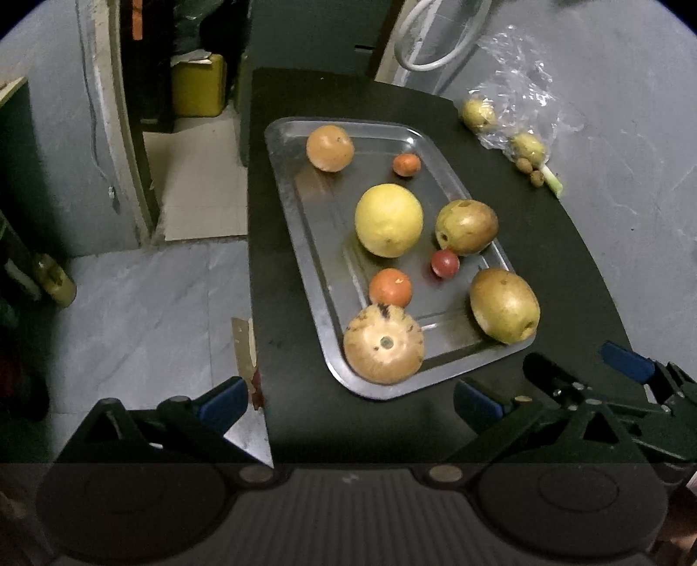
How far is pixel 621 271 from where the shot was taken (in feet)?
1.149

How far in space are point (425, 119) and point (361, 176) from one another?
0.216 meters

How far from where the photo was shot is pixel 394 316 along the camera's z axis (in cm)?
19.4

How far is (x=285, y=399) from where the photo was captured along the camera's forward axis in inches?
7.65

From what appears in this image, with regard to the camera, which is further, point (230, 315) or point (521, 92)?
point (230, 315)

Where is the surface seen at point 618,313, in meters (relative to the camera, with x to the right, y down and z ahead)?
(0.395, 0.020, 0.358)

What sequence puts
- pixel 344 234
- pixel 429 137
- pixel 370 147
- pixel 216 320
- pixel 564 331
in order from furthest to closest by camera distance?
pixel 216 320 → pixel 429 137 → pixel 370 147 → pixel 564 331 → pixel 344 234

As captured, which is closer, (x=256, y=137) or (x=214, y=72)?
(x=256, y=137)

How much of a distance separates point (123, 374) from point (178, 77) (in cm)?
134.4

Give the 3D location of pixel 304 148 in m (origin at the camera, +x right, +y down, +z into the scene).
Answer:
(-0.050, -0.161, 0.316)

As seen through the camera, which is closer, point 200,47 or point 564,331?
point 564,331

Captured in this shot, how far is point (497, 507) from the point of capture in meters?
0.046

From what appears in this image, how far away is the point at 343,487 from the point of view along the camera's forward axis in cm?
5.6

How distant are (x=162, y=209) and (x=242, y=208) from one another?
1.095ft

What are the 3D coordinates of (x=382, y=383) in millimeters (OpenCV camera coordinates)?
(20, 53, 202)

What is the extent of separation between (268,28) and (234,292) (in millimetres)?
911

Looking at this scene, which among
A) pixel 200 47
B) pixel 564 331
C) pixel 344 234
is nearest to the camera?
pixel 344 234

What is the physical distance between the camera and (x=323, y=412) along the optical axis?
0.647ft

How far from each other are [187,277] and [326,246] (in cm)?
90.8

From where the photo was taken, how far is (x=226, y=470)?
2.34 inches

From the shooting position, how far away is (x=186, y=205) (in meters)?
1.127

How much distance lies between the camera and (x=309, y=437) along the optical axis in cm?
18.7

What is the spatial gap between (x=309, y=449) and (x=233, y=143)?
1.522 meters
